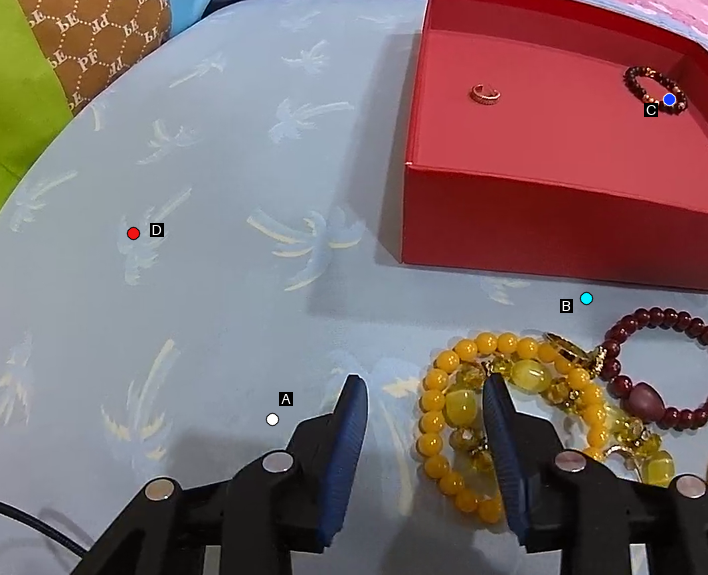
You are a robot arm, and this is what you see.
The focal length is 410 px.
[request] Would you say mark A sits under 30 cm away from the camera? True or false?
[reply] True.
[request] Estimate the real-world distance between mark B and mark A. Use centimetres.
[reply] 12
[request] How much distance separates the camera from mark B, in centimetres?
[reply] 14
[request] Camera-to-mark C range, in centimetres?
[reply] 23
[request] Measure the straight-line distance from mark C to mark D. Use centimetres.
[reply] 37
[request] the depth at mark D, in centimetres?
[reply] 17
